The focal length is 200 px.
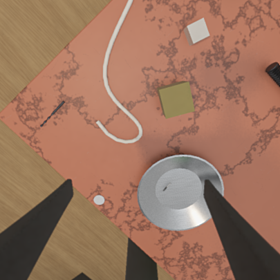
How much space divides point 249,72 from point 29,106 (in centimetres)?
37.1

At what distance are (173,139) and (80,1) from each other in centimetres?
81.8

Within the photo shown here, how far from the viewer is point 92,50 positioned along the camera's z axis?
316 mm

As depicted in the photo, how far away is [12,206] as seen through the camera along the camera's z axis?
3.800 feet

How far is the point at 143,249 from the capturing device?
0.439 metres

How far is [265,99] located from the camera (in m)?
0.339

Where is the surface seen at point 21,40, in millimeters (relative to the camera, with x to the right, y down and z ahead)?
(-524, -441, 891)

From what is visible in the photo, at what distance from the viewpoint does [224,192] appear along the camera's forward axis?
15.57 inches

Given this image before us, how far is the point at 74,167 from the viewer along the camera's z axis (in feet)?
1.243

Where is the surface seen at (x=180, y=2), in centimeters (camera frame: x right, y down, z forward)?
(6.1, -20.5, 29.4)

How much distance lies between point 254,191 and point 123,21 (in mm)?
387

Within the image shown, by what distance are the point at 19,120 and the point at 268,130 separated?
1.434 ft

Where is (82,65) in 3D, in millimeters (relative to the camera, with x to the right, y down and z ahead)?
(-92, -119, 323)

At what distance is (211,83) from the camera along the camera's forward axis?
0.331 m

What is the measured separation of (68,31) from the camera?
0.879 meters

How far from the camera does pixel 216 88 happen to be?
334 millimetres
